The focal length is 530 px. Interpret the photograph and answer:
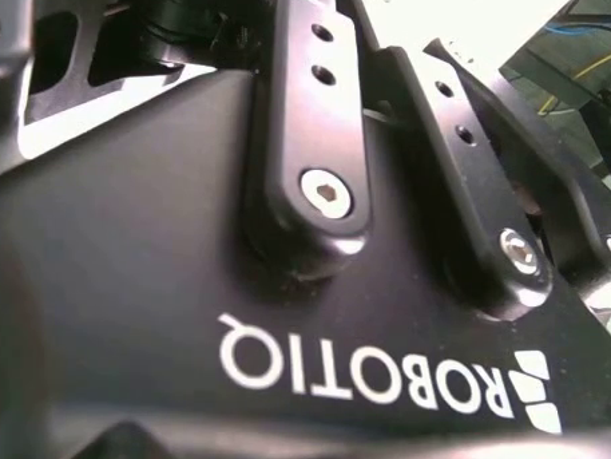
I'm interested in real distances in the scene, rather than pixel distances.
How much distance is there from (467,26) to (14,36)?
0.225m

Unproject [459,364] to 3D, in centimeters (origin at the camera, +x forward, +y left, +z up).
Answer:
(7.7, -2.2, -2.0)

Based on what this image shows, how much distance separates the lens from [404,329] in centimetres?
7.6

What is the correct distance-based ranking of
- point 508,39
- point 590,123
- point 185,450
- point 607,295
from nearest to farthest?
point 185,450
point 607,295
point 508,39
point 590,123

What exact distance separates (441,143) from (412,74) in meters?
0.021

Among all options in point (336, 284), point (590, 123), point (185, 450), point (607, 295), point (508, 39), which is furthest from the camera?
point (590, 123)

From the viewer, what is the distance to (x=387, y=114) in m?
0.114

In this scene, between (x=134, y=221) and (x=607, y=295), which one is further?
(x=607, y=295)

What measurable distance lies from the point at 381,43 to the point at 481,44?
0.521 feet

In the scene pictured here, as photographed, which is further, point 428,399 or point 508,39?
point 508,39

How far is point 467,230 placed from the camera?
0.086 meters

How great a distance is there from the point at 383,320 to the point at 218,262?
25 millimetres

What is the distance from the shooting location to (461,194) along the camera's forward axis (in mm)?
90

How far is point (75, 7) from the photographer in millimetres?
90

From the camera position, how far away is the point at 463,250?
86mm

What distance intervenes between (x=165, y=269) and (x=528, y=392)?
57 mm

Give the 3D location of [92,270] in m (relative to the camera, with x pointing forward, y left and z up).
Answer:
(0.060, 0.024, -0.005)

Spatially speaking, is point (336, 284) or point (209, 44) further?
point (209, 44)

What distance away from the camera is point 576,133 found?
53.92 inches

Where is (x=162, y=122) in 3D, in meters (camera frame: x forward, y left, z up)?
(0.079, 0.021, 0.016)

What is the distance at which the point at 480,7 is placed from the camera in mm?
244

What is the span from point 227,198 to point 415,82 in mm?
53

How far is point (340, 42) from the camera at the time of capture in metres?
0.105
